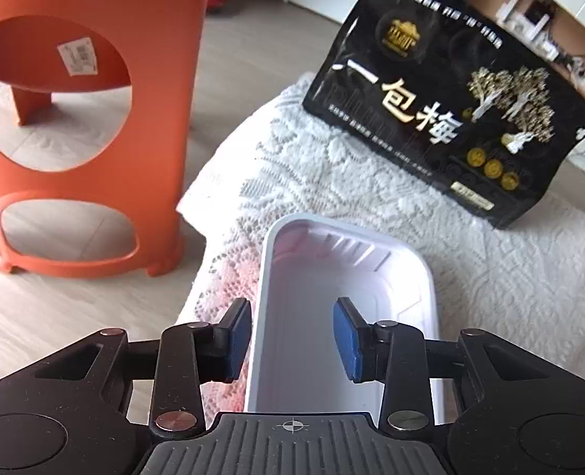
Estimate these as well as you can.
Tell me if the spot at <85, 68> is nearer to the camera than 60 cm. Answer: yes
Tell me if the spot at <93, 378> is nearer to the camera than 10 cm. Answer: yes
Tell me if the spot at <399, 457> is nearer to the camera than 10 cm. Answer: yes
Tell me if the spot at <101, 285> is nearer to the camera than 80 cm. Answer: yes
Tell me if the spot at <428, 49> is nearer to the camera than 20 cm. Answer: no
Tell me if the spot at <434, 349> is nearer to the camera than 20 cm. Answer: yes
